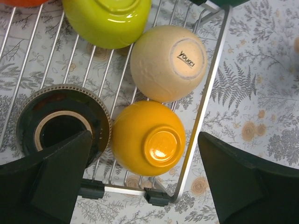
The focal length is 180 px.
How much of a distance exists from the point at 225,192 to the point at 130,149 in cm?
13.9

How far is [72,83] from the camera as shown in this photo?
273 millimetres

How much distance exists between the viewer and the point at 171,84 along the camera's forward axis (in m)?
0.226

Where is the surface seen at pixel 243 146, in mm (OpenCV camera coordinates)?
(225, 75, 417)

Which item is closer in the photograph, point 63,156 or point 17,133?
point 63,156

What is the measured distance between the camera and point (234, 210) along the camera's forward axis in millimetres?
90

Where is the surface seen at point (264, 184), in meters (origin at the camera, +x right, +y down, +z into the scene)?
(0.044, 0.026, 0.066)

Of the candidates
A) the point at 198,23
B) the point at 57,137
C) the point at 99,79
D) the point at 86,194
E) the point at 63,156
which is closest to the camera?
the point at 63,156

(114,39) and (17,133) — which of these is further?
(114,39)

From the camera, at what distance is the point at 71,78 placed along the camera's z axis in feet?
0.894

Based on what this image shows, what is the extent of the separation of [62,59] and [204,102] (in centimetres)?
21.2

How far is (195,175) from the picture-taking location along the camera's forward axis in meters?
0.373

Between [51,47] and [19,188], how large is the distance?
24.4cm

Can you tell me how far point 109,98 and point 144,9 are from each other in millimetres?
139

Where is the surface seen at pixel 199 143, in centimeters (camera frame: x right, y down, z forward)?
(4.4, 2.4, 15.0)

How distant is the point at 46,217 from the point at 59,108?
11.3cm

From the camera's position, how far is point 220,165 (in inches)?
4.18

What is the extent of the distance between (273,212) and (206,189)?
1.172 ft

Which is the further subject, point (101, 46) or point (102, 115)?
point (101, 46)

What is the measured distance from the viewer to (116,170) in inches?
12.24

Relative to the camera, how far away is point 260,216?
0.072 meters

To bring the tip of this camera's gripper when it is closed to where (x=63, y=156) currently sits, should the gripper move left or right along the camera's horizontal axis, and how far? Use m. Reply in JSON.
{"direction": "left", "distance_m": 0.045}

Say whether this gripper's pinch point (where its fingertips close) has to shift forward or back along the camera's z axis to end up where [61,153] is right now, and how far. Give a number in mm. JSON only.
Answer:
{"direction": "back", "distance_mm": 49}

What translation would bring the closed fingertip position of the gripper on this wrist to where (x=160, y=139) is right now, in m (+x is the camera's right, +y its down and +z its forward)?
(0.018, 0.013, 0.072)

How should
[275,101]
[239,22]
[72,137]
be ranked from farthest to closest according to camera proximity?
[275,101], [239,22], [72,137]

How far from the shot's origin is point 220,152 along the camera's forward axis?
106 mm

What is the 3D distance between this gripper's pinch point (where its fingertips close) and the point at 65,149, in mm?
63
